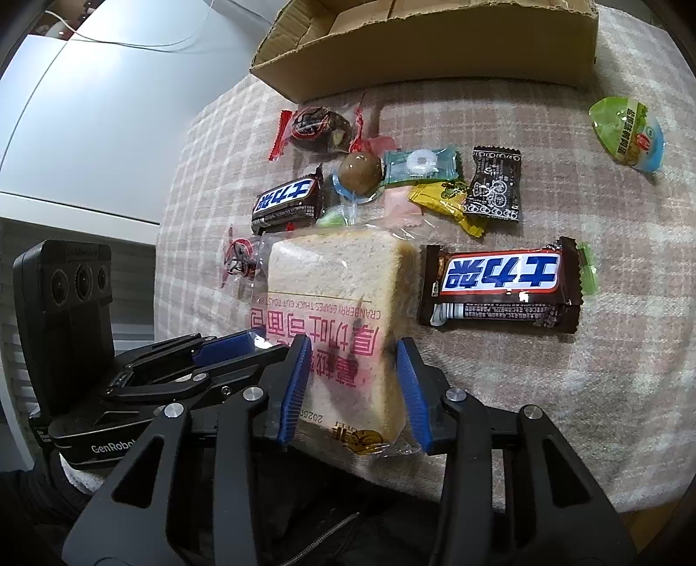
The depth at the point at 168,159 is 39.3 cm.
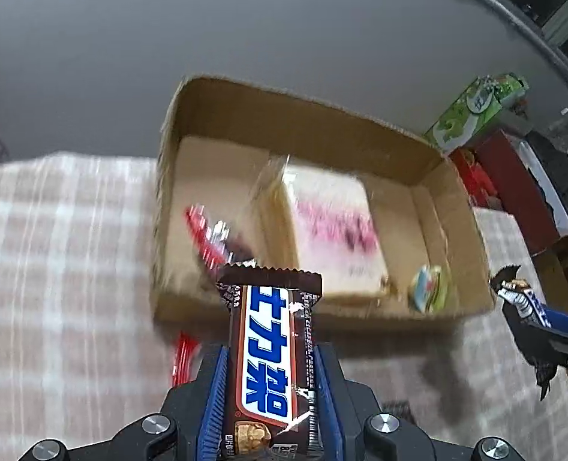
The depth at the point at 449,327 is 28.7 cm.
